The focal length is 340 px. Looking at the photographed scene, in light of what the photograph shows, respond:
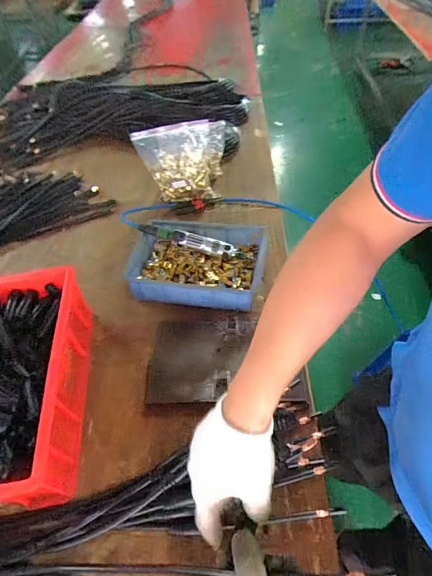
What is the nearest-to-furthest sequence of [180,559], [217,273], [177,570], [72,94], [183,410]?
1. [177,570]
2. [180,559]
3. [183,410]
4. [217,273]
5. [72,94]

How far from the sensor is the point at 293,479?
547 millimetres

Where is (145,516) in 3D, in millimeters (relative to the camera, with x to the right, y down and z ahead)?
(-105, 340, 505)

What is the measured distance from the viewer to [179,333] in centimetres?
70.8

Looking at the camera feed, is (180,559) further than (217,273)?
No

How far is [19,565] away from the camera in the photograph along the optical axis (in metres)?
0.47

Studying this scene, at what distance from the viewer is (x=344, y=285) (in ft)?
1.19

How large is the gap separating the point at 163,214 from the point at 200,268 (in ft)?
0.72

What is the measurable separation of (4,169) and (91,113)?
38.2cm

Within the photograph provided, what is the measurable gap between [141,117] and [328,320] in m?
1.24

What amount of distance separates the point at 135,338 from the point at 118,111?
3.180 feet

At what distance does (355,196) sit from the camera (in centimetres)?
34.9

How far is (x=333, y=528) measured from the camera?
49.9cm

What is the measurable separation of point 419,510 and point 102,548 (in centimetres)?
43.5

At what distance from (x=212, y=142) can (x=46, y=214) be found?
530 mm

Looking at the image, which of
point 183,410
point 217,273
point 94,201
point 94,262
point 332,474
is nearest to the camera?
point 332,474

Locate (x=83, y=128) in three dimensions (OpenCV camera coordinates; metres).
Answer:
(-0.506, -0.608, 1.295)

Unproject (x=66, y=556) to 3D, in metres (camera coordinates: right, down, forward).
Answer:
(-0.216, 0.386, 0.488)

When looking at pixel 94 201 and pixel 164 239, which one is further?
pixel 94 201

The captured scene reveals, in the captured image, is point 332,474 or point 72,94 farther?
point 72,94

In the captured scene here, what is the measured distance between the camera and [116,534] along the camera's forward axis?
1.672 ft

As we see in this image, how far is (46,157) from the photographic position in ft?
3.94

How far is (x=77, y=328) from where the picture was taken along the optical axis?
691mm
